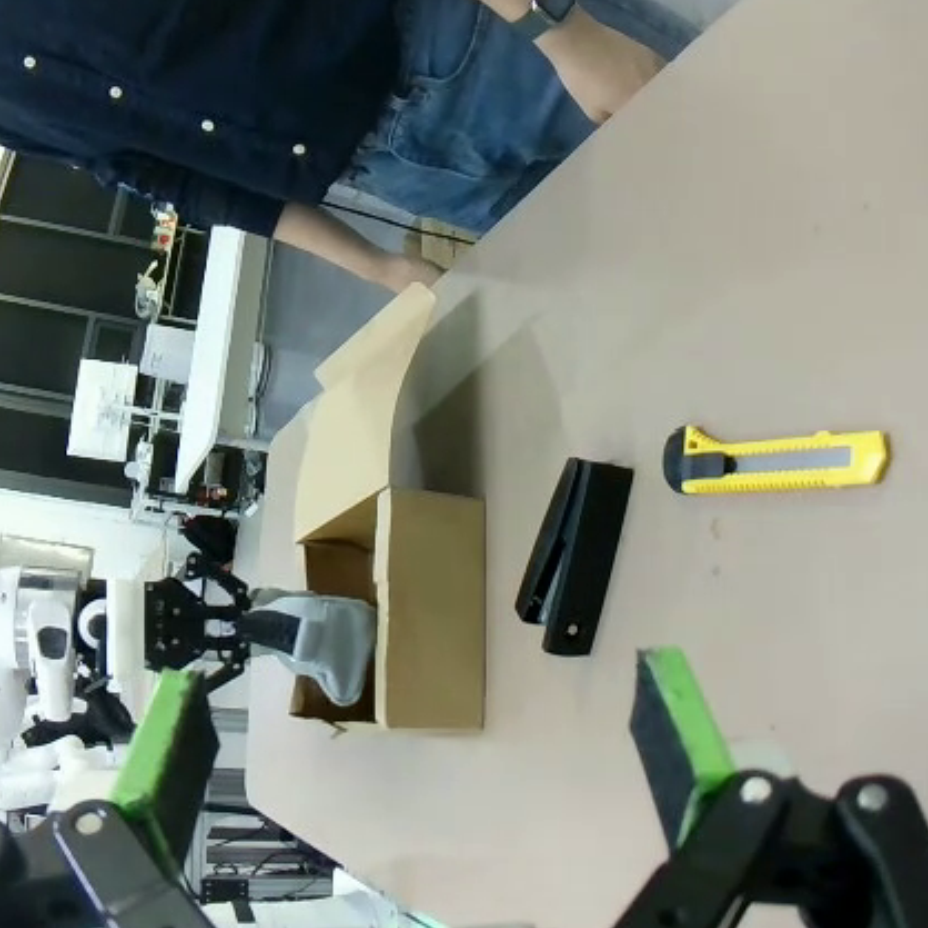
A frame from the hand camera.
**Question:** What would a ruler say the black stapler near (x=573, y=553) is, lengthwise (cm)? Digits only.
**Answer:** 11.8

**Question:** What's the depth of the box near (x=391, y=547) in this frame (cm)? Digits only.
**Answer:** 59.3

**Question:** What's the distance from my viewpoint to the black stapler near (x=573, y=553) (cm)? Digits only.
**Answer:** 46.7

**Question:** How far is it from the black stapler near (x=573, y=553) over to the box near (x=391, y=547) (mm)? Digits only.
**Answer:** 166

